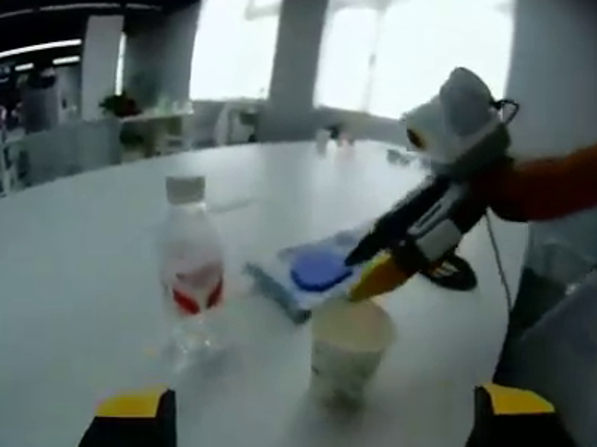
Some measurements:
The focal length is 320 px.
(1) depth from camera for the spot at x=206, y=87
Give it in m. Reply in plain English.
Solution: Somewhere near 4.0 m.
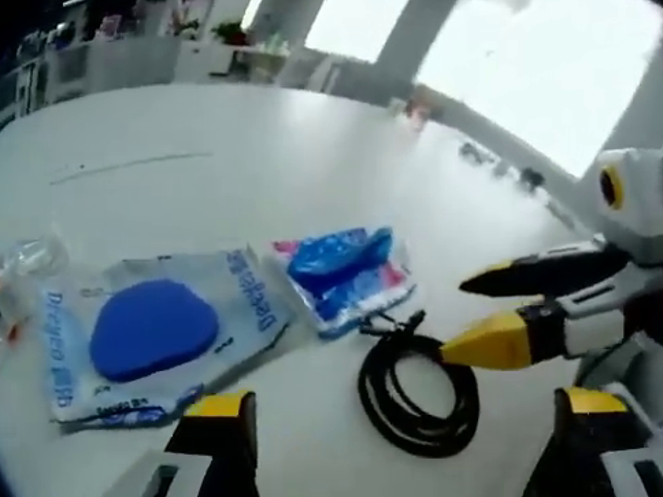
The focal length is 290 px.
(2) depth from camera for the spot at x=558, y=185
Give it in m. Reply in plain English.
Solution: Somewhere near 1.6 m.
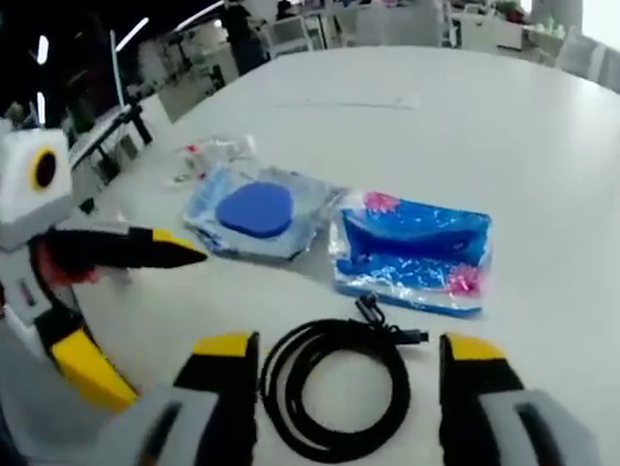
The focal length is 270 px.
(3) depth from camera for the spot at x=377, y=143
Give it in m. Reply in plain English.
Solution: Somewhere near 0.4 m.
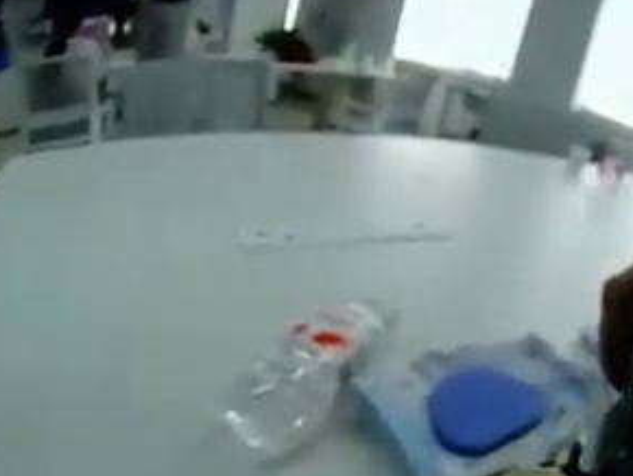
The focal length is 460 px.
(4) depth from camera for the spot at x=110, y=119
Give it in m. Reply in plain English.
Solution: Somewhere near 2.4 m.
